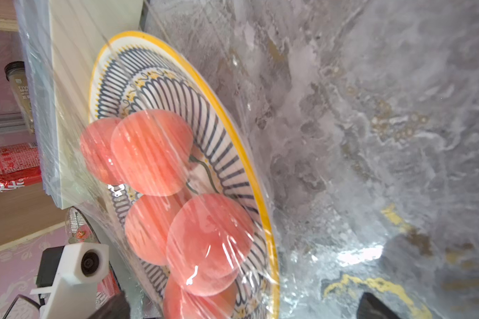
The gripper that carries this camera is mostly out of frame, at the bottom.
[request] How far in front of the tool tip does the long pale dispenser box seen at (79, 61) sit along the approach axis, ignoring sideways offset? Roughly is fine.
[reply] approx. 11 cm
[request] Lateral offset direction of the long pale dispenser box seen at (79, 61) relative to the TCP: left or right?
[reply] left
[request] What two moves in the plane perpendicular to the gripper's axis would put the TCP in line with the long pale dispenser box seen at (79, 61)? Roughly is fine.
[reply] left: 11 cm / up: 8 cm
